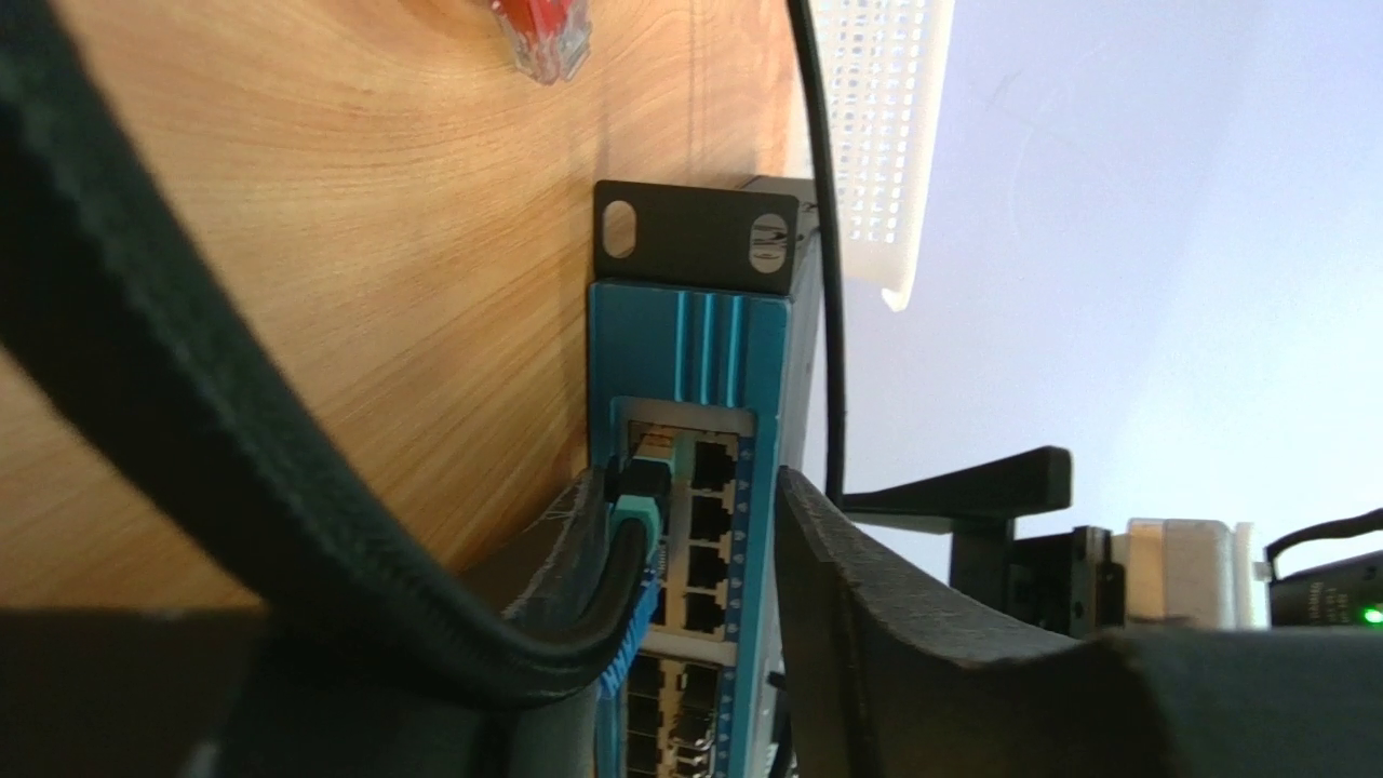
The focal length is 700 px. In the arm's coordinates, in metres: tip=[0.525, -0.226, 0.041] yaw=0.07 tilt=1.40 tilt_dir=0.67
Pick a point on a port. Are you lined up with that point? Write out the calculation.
Port: pixel (708, 509)
Spot straight below the gripper: (668, 482)
Error right in the picture ≈ 0.007 m
Error up in the picture ≈ -0.010 m
Picture right, in the arm's axes = (cos(yaw), sin(yaw)) = (cos(0.07), sin(0.07)) = (0.998, 0.070)
Picture up, in the arm's axes = (-sin(yaw), cos(yaw)) = (-0.070, 0.998)
Move = error right · picture right + error up · picture up = 0.007 · (0.998, 0.070) + (-0.010) · (-0.070, 0.998) = (0.008, -0.009) m
Target = tip + move = (0.525, -0.226) + (0.008, -0.009) = (0.533, -0.235) m
Distance to move = √(0.008² + (-0.009)²) = 0.012 m
Lined up (within 0.02 m)? 0.012 < 0.02, so yes
